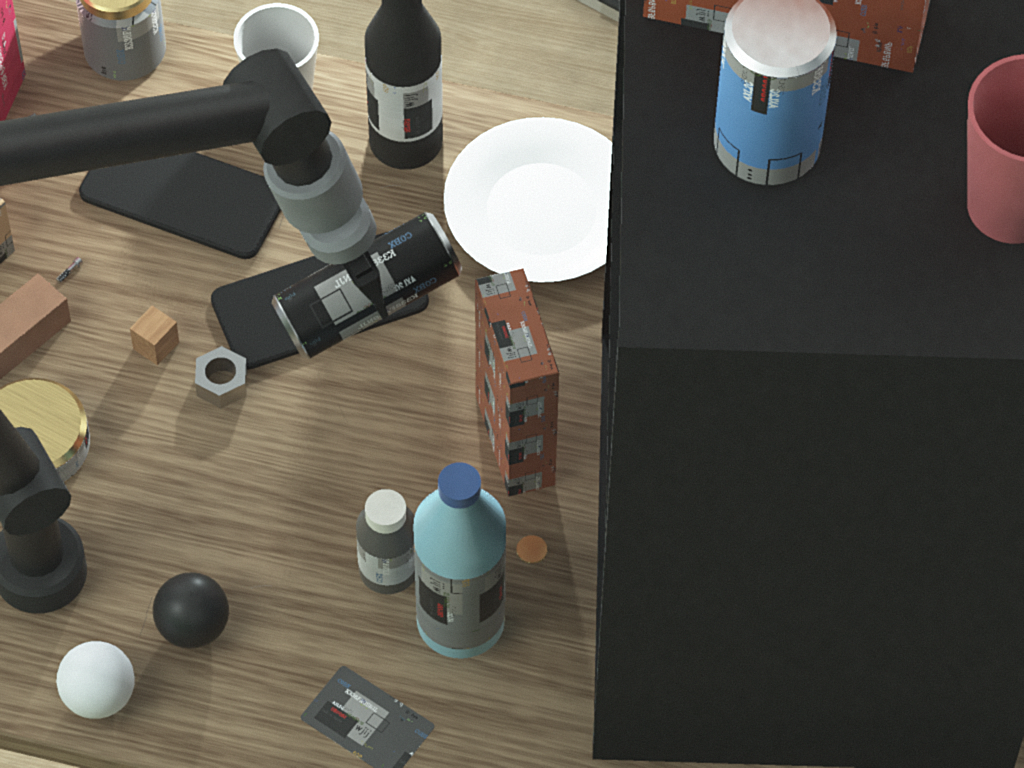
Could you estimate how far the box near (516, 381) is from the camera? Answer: 2.66 m, roughly.
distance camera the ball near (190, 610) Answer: Roughly 2.69 m.
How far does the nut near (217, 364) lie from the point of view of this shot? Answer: 2.85 m, roughly.
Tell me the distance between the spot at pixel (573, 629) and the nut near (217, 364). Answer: Around 0.35 m.
